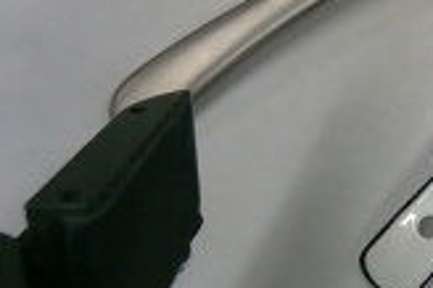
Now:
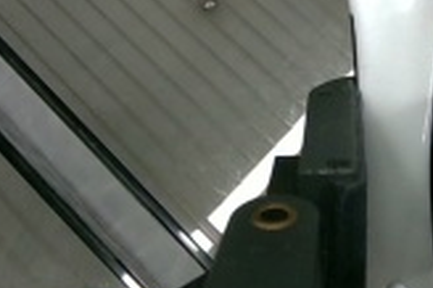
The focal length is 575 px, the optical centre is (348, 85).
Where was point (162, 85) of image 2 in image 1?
out of view
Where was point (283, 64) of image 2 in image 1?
out of view
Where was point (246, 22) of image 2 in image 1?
out of view
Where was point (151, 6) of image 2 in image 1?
out of view
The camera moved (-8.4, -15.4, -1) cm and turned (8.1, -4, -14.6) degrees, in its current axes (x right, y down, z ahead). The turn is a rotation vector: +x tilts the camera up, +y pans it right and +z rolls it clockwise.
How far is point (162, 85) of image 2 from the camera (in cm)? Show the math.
Same point in image 1: out of view, so can't triangulate
Depth by eye ≈ 23.3 cm
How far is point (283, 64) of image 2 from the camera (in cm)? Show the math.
Same point in image 1: out of view, so can't triangulate
Depth by eye ≈ 24.4 cm
